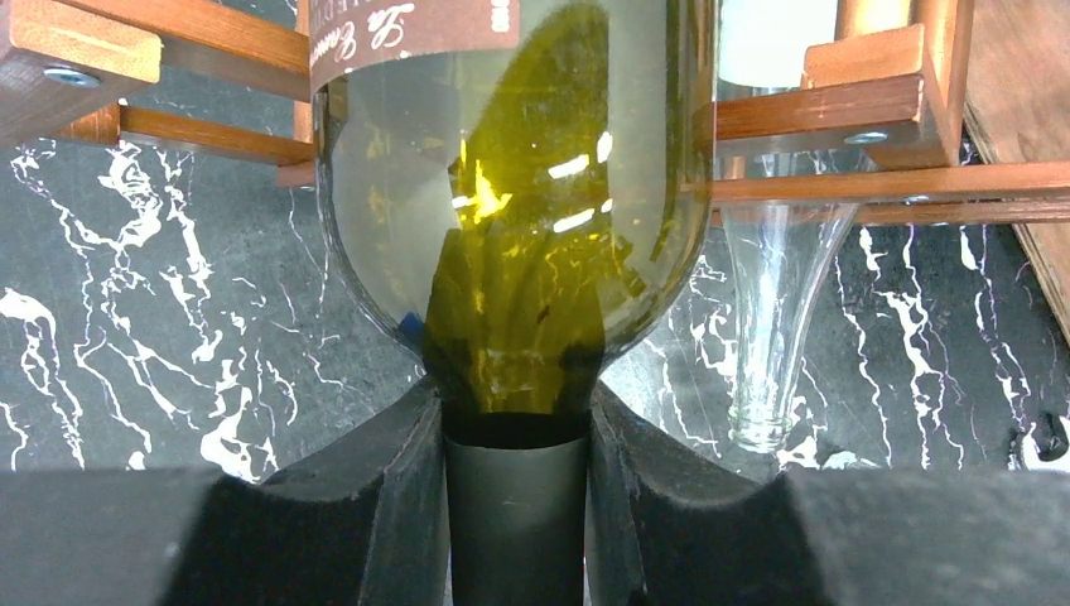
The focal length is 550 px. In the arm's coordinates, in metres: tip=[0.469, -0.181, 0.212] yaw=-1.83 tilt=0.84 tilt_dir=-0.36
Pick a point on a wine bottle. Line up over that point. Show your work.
Wine bottle: at (505, 227)
Spot straight below the gripper: (516, 373)
Gap right in the picture ~ -0.007 m
Gap up in the picture ~ 0.032 m
Picture right, in the arm's axes = (cos(yaw), sin(yaw)) = (cos(-1.83), sin(-1.83)) = (-0.256, -0.967)
Picture up, in the arm's axes = (-sin(yaw), cos(yaw)) = (0.967, -0.256)
Move = gap right * picture right + gap up * picture up = -0.007 * (-0.256, -0.967) + 0.032 * (0.967, -0.256) = (0.033, -0.001) m
Target = tip + move = (0.469, -0.181) + (0.033, -0.001) = (0.502, -0.182) m
Length of the move = sqrt(0.033**2 + (-0.001)**2) = 0.033 m
Lined up already (within 0.02 m)? 0.033 >= 0.02, so no
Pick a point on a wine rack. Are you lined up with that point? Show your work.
Wine rack: at (858, 114)
Spot straight below the gripper: (516, 373)
Gap right in the picture ~ 0.063 m
Gap up in the picture ~ 0.057 m
Picture right, in the arm's axes = (cos(yaw), sin(yaw)) = (cos(-1.83), sin(-1.83)) = (-0.256, -0.967)
Picture up, in the arm's axes = (-sin(yaw), cos(yaw)) = (0.967, -0.256)
Move = gap right * picture right + gap up * picture up = 0.063 * (-0.256, -0.967) + 0.057 * (0.967, -0.256) = (0.039, -0.076) m
Target = tip + move = (0.469, -0.181) + (0.039, -0.076) = (0.508, -0.257) m
Length of the move = sqrt(0.039**2 + (-0.076)**2) = 0.085 m
Lined up (within 0.02 m)? 0.085 >= 0.02, so no
